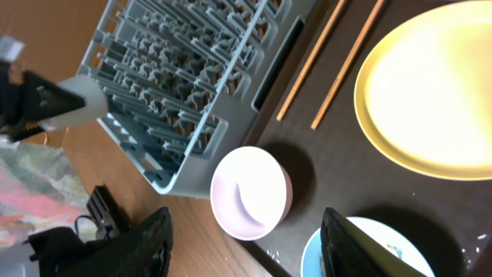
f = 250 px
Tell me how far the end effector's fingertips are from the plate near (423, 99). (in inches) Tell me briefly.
About 11.0 inches from the plate near (423, 99).

